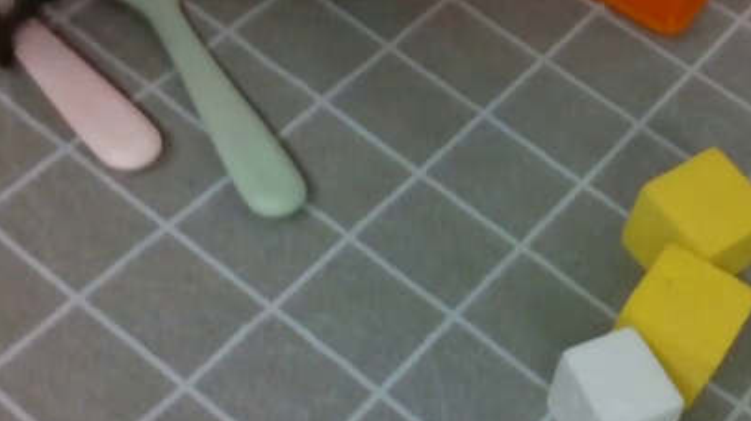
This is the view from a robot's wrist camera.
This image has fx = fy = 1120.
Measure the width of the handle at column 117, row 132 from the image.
Looks like 2.1 centimetres.

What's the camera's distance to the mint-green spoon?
About 41.6 centimetres from the camera.

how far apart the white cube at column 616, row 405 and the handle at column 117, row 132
Roughly 20.7 centimetres in a straight line.

